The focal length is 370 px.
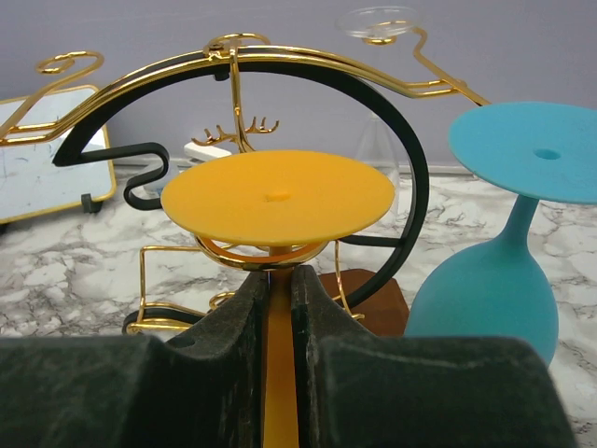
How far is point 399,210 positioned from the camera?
51.7cm

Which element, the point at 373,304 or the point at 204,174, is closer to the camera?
the point at 204,174

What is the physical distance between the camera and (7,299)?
1.531 ft

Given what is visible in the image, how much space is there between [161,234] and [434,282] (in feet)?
1.390

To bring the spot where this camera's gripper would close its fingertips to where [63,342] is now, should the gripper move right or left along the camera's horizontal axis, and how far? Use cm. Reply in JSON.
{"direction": "left", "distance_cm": 1.6}

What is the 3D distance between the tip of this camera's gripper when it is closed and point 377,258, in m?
0.324

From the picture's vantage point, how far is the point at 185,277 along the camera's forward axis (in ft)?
1.523

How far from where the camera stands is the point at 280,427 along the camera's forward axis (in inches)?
4.96

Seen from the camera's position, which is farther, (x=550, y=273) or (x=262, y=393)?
(x=550, y=273)

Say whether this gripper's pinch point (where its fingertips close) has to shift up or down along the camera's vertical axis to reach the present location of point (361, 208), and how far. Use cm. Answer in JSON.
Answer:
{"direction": "up", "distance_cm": 2.3}

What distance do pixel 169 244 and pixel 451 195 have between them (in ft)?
1.335

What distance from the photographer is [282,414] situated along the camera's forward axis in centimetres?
12.4

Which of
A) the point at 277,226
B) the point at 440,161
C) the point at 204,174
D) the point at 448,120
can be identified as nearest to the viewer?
the point at 277,226

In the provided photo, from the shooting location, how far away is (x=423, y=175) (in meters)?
0.255

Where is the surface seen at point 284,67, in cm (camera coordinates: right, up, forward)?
(-0.8, 8.2, 19.1)

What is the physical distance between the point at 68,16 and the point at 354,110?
453mm

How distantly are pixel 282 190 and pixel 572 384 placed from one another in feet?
1.168

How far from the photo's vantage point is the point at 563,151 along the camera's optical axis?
0.140 metres

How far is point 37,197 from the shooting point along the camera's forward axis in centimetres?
56.1

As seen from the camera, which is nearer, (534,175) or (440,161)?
(534,175)

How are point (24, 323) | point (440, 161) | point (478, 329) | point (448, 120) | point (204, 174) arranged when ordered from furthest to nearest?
1. point (440, 161)
2. point (448, 120)
3. point (24, 323)
4. point (478, 329)
5. point (204, 174)

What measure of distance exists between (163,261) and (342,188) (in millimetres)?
422

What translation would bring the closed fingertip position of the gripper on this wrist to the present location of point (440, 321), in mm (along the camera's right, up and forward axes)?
(82, -33, 46)

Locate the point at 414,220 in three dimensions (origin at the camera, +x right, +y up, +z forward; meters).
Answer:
(0.088, 0.004, 0.283)

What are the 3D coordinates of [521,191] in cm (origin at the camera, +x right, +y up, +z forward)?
(7.5, 1.1, 12.3)

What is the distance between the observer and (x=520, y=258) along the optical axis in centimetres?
17.0

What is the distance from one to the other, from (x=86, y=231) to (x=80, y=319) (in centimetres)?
17.0
